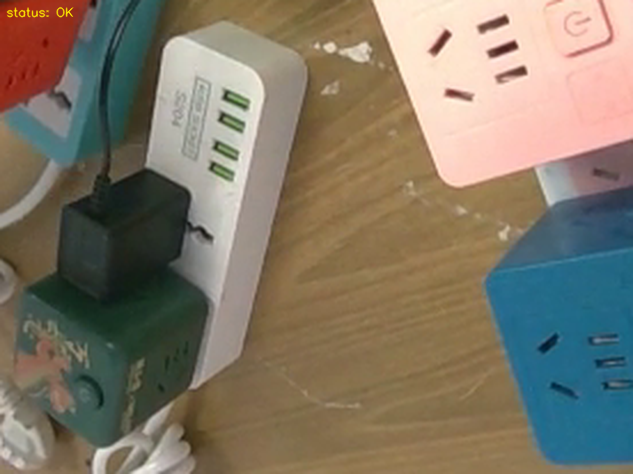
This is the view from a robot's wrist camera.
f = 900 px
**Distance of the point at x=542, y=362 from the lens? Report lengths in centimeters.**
24.2

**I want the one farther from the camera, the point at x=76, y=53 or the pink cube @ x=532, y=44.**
point at x=76, y=53

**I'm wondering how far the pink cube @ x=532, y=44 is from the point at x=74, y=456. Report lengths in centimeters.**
41.5

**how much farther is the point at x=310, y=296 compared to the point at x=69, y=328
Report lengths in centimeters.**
5.2

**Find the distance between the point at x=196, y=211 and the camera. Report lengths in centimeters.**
36.8

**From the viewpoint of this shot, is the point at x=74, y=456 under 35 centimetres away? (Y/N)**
N

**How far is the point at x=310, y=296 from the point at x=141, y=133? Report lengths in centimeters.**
10.7

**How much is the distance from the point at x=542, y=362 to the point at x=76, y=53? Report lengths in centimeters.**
23.3

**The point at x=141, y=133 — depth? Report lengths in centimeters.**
40.6

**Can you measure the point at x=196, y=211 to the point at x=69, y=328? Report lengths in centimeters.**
6.9

